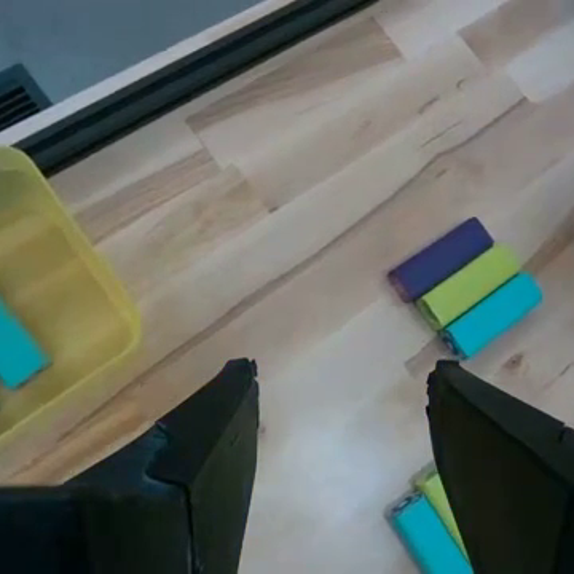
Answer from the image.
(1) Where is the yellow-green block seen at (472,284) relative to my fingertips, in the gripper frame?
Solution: right 10.7cm, down 5.8cm, forward 23.2cm
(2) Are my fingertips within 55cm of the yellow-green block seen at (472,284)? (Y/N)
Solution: Y
